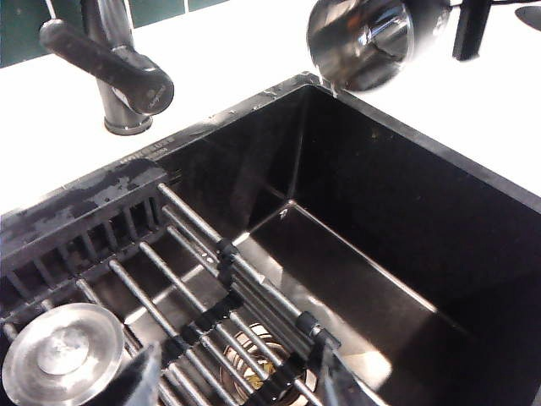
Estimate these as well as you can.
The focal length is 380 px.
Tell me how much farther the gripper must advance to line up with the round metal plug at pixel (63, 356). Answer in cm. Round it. Close to 13 centimetres.
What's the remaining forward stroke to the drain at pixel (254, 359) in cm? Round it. Approximately 15 centimetres.
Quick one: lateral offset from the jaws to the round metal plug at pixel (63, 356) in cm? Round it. Looks like 15 centimetres to the left.
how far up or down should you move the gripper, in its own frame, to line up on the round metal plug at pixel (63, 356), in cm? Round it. It's 16 centimetres down.
